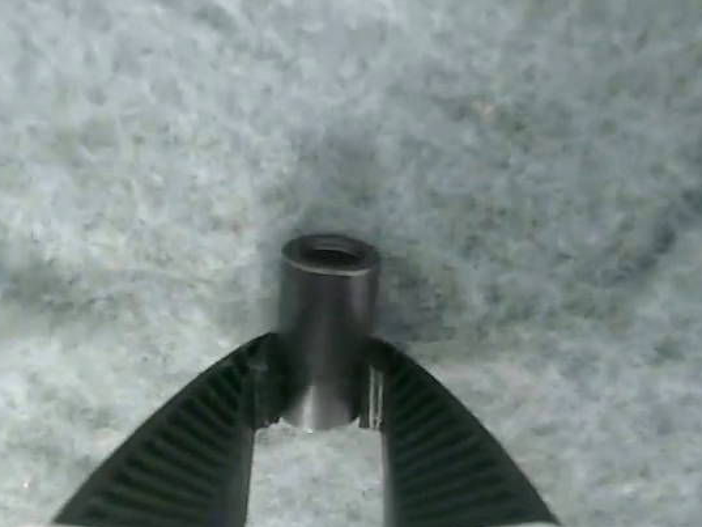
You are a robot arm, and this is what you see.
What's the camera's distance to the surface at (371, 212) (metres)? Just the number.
0.113
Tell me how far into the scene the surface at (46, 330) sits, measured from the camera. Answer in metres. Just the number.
0.127
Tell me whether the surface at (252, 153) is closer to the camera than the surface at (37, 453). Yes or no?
Yes.
